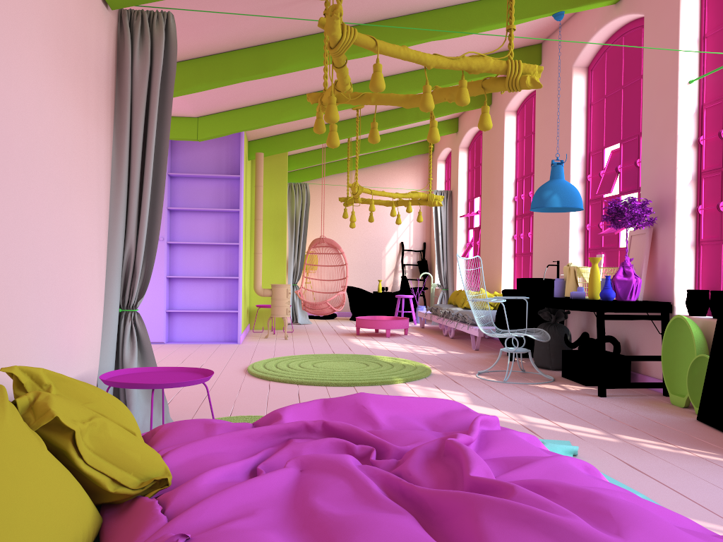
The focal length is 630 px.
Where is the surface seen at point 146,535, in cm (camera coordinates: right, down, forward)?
(-54, 65, 158)

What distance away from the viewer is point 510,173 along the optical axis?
9.78m

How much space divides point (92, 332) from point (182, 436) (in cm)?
160

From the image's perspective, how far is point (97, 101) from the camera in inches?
148

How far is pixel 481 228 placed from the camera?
10792 millimetres

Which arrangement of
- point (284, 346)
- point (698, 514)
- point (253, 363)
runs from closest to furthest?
1. point (698, 514)
2. point (253, 363)
3. point (284, 346)

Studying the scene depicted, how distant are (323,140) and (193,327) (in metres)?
3.60

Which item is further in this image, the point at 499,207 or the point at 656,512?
the point at 499,207

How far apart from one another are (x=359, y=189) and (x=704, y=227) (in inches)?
199

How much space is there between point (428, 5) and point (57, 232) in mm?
4276

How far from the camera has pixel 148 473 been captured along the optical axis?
6.28ft

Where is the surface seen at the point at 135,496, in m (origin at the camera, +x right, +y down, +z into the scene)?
(-0.68, 0.66, 1.89)

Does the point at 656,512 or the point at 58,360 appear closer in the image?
the point at 656,512

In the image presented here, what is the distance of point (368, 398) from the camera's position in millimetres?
2699

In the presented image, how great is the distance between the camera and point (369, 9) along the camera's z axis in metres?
5.71

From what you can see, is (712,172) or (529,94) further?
(529,94)

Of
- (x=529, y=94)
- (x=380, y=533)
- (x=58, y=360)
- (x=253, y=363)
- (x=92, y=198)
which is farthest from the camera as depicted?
(x=529, y=94)

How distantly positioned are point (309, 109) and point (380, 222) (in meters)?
6.59

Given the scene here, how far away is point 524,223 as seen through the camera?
942 cm

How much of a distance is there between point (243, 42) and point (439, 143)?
340 inches

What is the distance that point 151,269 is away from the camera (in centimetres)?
418

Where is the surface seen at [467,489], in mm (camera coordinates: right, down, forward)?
(303, 602, 1784)

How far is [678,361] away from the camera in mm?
5175
